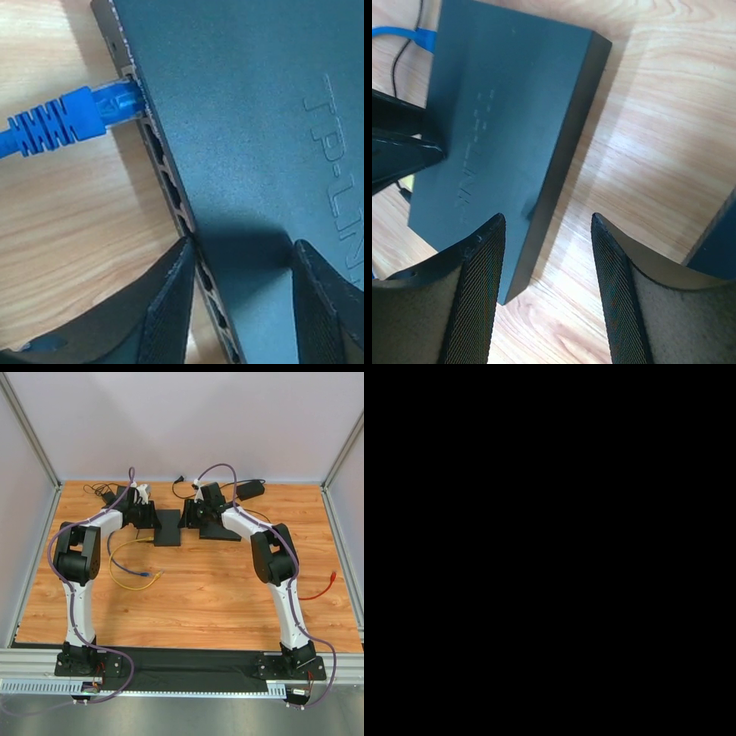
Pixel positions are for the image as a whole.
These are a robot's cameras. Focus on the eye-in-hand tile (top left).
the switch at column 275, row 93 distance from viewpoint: 14 cm.
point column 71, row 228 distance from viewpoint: 15 cm.
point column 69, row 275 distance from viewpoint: 15 cm.
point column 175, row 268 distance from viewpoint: 12 cm.
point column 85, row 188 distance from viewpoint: 15 cm.
